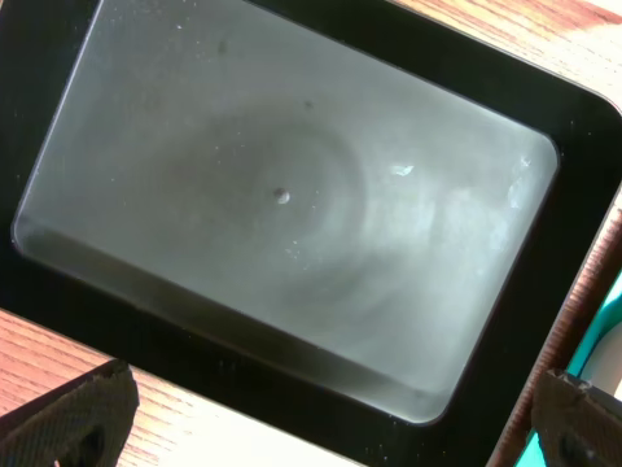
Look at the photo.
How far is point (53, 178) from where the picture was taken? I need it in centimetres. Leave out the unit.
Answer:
23.3
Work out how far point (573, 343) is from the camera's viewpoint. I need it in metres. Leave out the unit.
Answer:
0.214
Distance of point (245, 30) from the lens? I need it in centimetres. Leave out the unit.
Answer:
22.0
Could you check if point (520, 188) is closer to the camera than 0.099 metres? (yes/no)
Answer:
No.
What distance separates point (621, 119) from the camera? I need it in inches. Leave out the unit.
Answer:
6.5
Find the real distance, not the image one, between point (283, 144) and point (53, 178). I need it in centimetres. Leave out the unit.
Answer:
12.5
